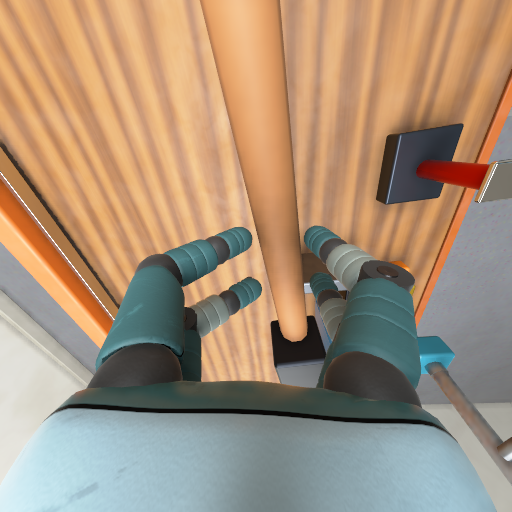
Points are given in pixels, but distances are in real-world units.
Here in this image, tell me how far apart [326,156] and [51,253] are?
0.647m

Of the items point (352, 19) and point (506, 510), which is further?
point (506, 510)

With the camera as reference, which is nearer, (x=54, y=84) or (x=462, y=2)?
(x=462, y=2)

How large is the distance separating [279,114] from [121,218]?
0.491 metres

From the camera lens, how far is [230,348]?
68.6cm

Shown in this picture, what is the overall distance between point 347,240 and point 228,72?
0.445 metres

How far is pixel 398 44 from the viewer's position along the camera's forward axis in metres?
0.282

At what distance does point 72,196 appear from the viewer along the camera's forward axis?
0.419 m

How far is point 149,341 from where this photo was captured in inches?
1.77

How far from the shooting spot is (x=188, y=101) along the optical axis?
32.6cm

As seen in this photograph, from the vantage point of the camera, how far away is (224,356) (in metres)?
0.714

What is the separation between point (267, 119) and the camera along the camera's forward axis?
0.077m

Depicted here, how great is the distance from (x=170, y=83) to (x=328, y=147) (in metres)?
0.297

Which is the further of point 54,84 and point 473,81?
point 54,84

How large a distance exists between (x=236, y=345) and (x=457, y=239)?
171.7 cm

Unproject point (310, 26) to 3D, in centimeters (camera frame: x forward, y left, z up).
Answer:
(27.6, -8.1, 34.0)

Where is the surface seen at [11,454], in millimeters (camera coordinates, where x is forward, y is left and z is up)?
(1740, 2287, -1857)

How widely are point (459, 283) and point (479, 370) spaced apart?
1.538 meters

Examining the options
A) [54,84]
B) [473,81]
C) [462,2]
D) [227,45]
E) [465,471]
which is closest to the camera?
[465,471]

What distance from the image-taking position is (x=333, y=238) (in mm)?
99

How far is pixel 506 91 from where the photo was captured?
0.301 m

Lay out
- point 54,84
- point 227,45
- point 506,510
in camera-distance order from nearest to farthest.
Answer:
1. point 227,45
2. point 54,84
3. point 506,510

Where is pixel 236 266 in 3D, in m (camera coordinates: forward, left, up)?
(0.499, 0.052, -0.028)
